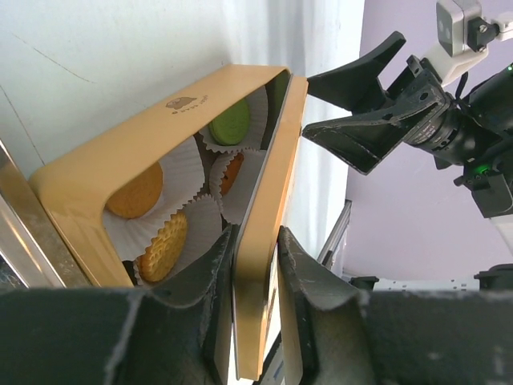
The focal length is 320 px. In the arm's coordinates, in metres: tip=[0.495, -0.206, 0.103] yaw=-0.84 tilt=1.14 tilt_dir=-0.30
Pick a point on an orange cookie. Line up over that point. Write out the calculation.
Orange cookie: at (134, 200)
Spot straight below the gripper: (127, 195)
Gap right in the picture ~ 0.004 m
Gap up in the picture ~ -0.004 m
Picture right, in the arm's axes = (cos(yaw), sin(yaw)) = (cos(-0.84), sin(-0.84)) = (0.667, -0.745)
Picture up, in the arm's axes = (-sin(yaw), cos(yaw)) = (0.745, 0.667)
Move = gap right * picture right + gap up * picture up = 0.004 * (0.667, -0.745) + (-0.004) * (0.745, 0.667) = (0.000, -0.006) m
New position = tip + move = (0.495, -0.206) + (0.000, -0.006) = (0.495, -0.212) m
Length of the move = sqrt(0.000**2 + (-0.006)**2) = 0.006 m
Already lined up (within 0.02 m)? 0.006 < 0.02, so yes
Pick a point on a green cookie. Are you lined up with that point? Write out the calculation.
Green cookie: at (228, 127)
Spot straight below the gripper: (127, 195)
Gap right in the picture ~ 0.105 m
Gap up in the picture ~ 0.023 m
Picture right, in the arm's axes = (cos(yaw), sin(yaw)) = (cos(-0.84), sin(-0.84)) = (0.667, -0.745)
Picture up, in the arm's axes = (-sin(yaw), cos(yaw)) = (0.745, 0.667)
Move = gap right * picture right + gap up * picture up = 0.105 * (0.667, -0.745) + 0.023 * (0.745, 0.667) = (0.087, -0.063) m
New position = tip + move = (0.495, -0.206) + (0.087, -0.063) = (0.582, -0.269) m
Length of the move = sqrt(0.087**2 + (-0.063)**2) = 0.107 m
Lined up (within 0.02 m)? 0.107 >= 0.02, so no
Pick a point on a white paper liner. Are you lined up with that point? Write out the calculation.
White paper liner: at (257, 99)
Spot straight below the gripper: (127, 195)
Gap right in the picture ~ 0.139 m
Gap up in the picture ~ 0.042 m
Picture right, in the arm's axes = (cos(yaw), sin(yaw)) = (cos(-0.84), sin(-0.84)) = (0.667, -0.745)
Picture up, in the arm's axes = (-sin(yaw), cos(yaw)) = (0.745, 0.667)
Move = gap right * picture right + gap up * picture up = 0.139 * (0.667, -0.745) + 0.042 * (0.745, 0.667) = (0.124, -0.076) m
New position = tip + move = (0.495, -0.206) + (0.124, -0.076) = (0.619, -0.282) m
Length of the move = sqrt(0.124**2 + (-0.076)**2) = 0.145 m
Lined up (within 0.02 m)? 0.145 >= 0.02, so no
